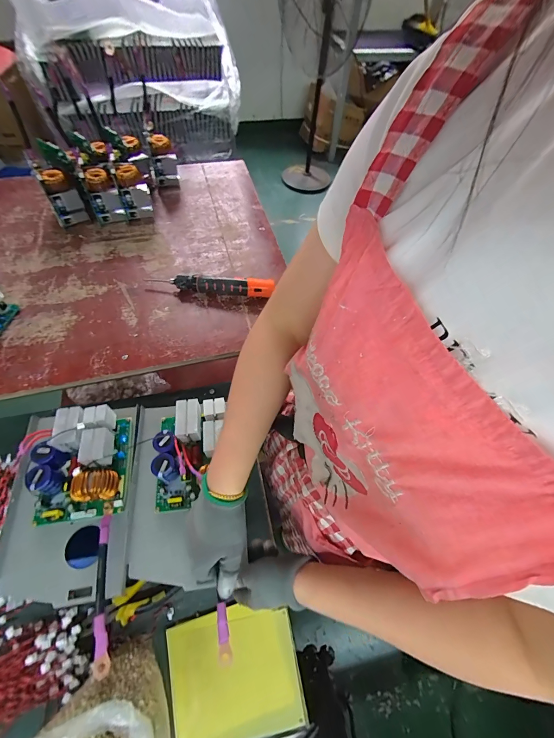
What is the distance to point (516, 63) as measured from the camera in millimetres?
149

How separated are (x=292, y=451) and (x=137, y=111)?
2160 mm

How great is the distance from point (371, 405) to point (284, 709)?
493 millimetres

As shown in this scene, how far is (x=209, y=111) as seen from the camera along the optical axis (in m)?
1.708

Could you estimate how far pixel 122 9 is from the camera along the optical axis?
5.113 ft

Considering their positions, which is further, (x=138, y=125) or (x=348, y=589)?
(x=138, y=125)

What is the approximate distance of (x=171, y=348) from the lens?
64.0 centimetres

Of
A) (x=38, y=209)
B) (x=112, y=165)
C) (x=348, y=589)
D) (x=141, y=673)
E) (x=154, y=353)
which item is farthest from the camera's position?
(x=38, y=209)

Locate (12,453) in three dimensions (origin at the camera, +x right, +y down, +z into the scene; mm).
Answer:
(-486, 155, 570)

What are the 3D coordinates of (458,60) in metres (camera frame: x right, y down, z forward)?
(0.094, -0.159, 0.160)

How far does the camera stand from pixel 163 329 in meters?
0.666

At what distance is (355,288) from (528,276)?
90 millimetres

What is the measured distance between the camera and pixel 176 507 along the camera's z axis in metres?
0.461

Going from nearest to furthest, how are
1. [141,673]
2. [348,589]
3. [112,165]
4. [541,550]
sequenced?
1. [541,550]
2. [348,589]
3. [141,673]
4. [112,165]

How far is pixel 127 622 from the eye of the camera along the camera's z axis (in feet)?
1.478

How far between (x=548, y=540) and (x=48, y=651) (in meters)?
0.594

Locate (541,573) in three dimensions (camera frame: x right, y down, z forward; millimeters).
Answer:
(126, 97, 148)

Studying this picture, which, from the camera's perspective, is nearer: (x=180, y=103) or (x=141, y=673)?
(x=141, y=673)

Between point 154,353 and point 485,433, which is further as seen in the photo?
point 154,353

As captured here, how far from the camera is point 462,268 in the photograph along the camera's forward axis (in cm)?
16.9

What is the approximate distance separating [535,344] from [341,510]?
208mm

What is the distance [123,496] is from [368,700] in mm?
1071

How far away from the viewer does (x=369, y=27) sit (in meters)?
1.970
